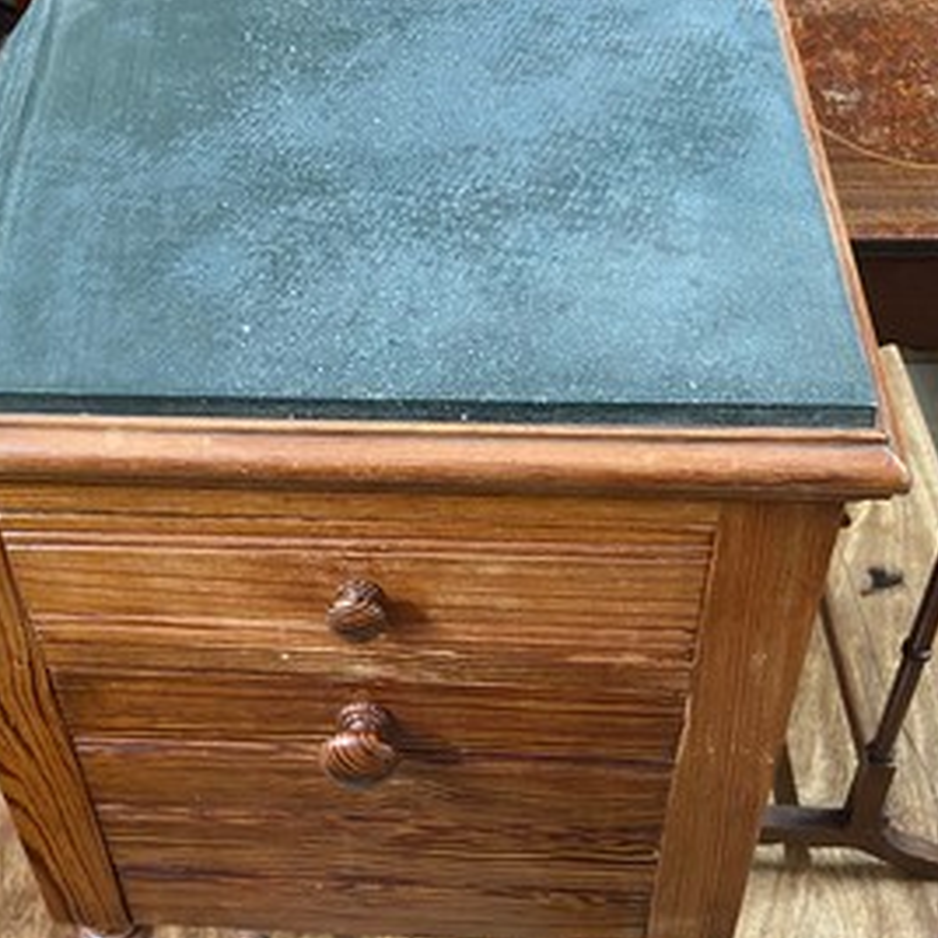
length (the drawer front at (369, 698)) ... 29.3 centimeters
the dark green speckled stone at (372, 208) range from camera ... 89.4 centimeters
